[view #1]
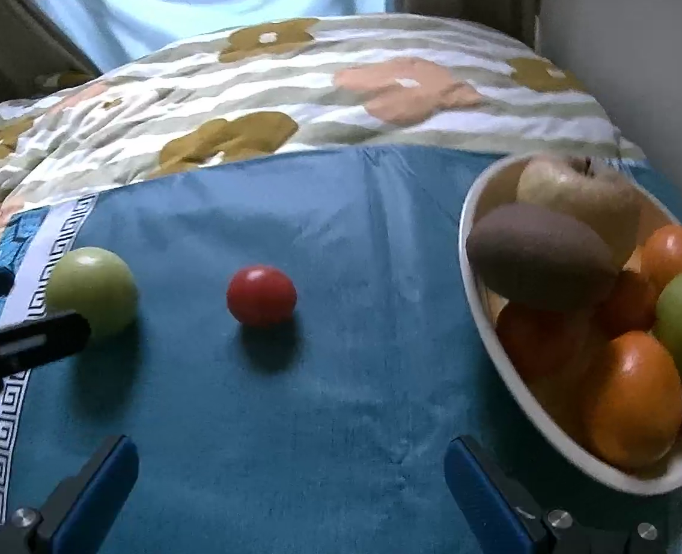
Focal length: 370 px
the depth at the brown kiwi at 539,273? 12.2 cm
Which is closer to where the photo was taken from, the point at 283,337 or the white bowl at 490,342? The white bowl at 490,342
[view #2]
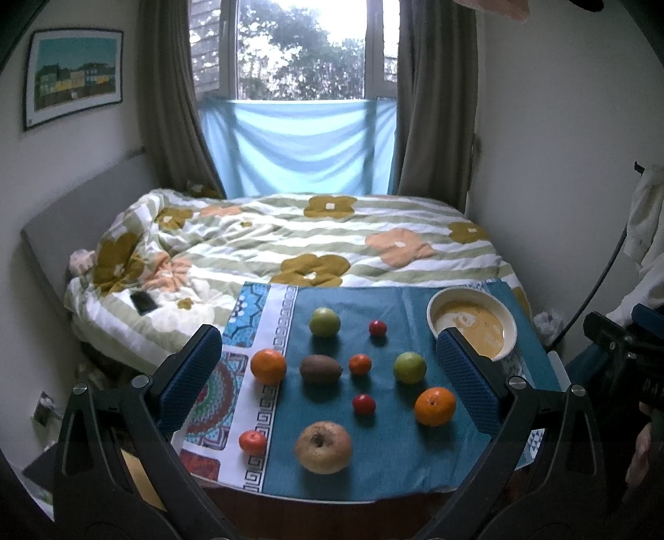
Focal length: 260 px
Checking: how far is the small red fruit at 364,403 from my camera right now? 31.7 cm
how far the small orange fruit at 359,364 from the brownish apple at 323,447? 15.3 cm
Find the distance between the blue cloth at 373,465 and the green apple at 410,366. 15.9 cm
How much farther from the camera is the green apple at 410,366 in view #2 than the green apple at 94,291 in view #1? 19.1 cm
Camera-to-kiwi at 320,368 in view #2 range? 36.1 cm
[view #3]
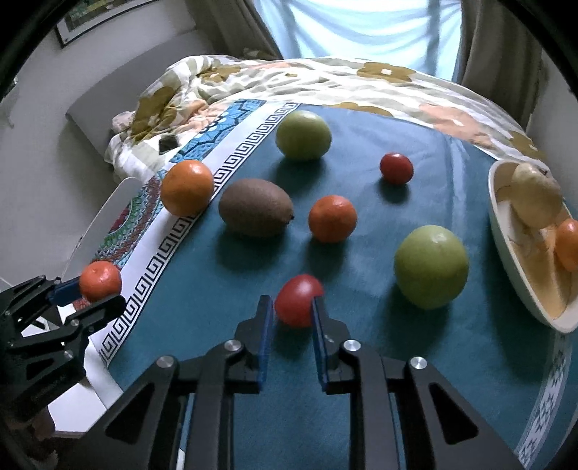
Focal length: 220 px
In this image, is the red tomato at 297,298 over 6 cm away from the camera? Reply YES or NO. YES
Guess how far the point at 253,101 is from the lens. 32.6 cm
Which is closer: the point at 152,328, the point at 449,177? The point at 152,328
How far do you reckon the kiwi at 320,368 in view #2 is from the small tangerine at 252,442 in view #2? 15.4 cm
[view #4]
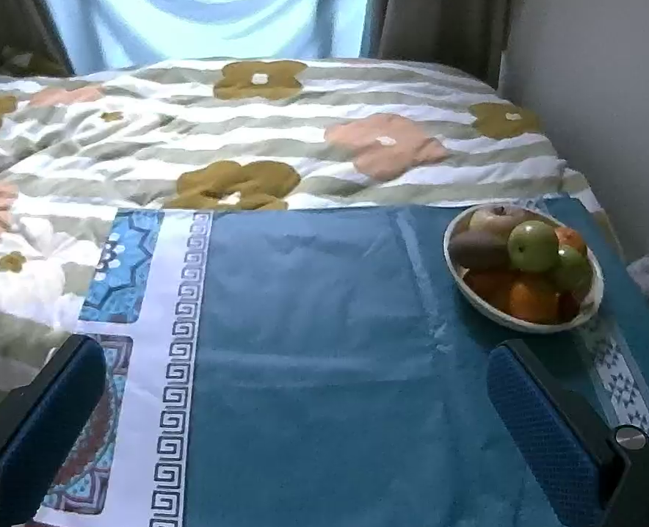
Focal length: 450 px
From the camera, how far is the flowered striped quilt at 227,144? 100.9 cm
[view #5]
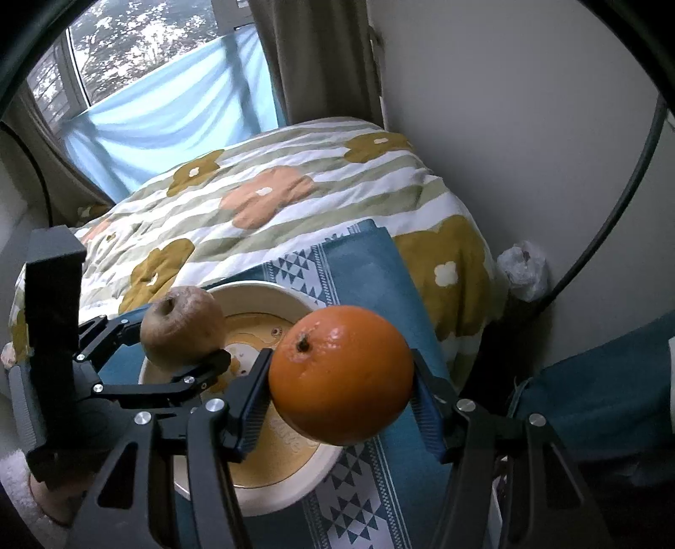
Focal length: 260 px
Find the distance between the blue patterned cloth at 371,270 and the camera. 25.2 cm
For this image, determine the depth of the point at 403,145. 72.8 cm
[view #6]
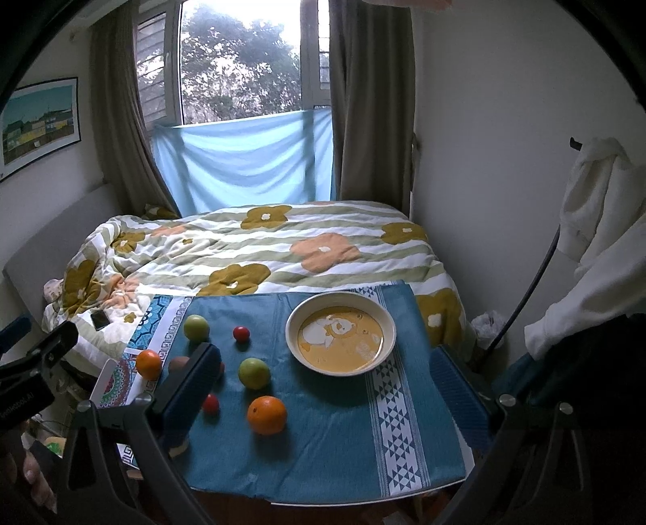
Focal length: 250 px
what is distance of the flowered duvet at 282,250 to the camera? 105.1 cm
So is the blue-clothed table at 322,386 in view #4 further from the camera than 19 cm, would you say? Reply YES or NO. YES
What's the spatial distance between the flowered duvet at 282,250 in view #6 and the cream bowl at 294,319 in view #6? 62.3 cm
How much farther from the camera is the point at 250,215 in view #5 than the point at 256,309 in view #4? 20.1 cm
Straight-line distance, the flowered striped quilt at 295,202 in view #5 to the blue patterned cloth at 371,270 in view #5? 48.1 cm
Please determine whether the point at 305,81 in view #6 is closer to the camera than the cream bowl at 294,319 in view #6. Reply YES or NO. NO
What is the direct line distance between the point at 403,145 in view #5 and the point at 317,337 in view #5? 82.6 cm
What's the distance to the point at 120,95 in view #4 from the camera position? 113.5 cm
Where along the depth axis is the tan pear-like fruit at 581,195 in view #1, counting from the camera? 13.9 cm
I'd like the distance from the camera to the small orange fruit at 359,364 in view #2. 37.0 cm
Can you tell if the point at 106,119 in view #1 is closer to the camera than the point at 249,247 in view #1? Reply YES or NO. NO
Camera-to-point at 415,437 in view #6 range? 29.6 cm
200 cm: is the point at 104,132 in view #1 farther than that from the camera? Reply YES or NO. NO
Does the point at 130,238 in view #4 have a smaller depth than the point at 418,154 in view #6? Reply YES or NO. YES
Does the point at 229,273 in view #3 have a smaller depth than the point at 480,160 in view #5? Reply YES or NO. YES
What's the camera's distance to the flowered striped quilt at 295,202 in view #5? 65.9 cm
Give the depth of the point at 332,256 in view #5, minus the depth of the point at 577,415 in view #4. 19.1 cm
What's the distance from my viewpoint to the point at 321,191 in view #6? 170.9 cm
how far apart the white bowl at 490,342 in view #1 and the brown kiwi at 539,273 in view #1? 3.3 cm
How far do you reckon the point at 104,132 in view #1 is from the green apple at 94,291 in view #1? 77.2 cm
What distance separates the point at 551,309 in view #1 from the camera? 12.5 cm
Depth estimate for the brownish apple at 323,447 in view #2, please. 23.7 cm
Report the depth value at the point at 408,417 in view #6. 32.5 cm
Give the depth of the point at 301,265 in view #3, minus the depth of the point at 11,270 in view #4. -51.4 cm
